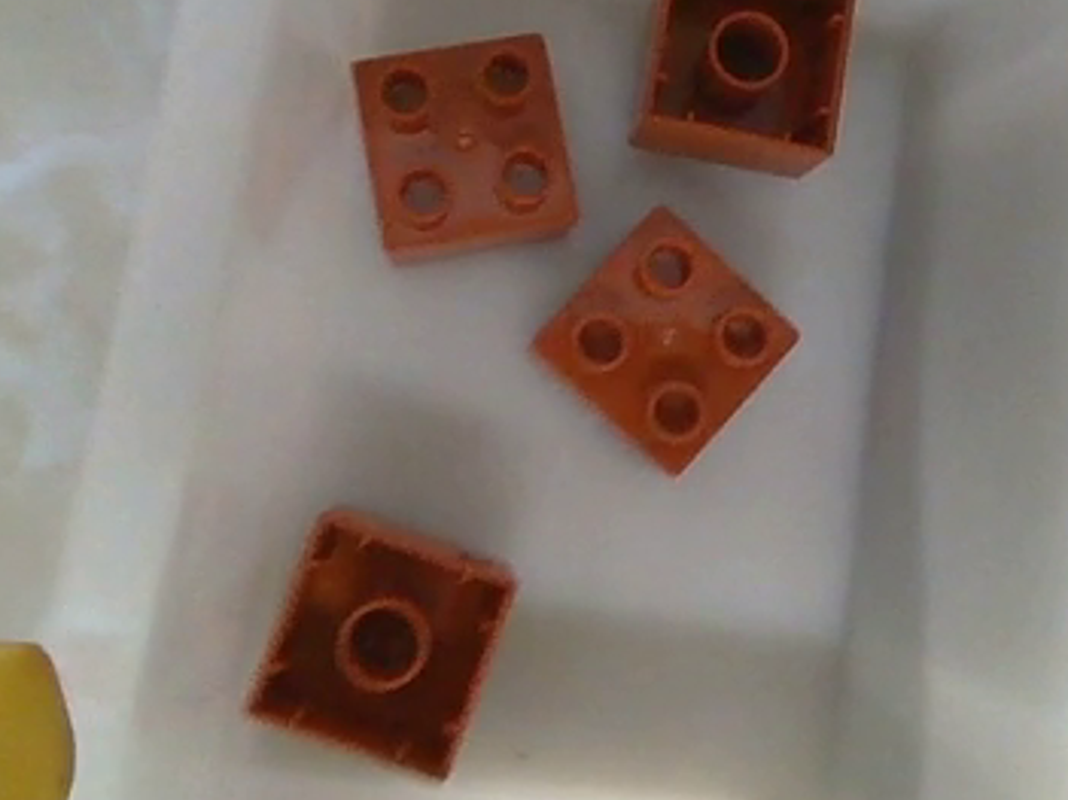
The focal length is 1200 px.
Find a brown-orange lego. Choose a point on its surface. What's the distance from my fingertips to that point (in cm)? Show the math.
Where the fingertips would meet: at (616, 714), depth ≈ 9.4 cm
Brown-orange lego: at (387, 634), depth ≈ 18.0 cm
Forward = object depth - fingertip depth = 18.0 - 9.4 = 8.6 cm
Right of the fingertips ≈ -3.4 cm
Down from the fingertips ≈ 1.9 cm
Distance = √(forward² + right² + down²) = √(8.6² + (-3.4)² + 1.9²) = 9.4 cm
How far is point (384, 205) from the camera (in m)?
0.189
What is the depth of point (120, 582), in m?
0.125
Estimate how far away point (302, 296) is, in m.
0.204
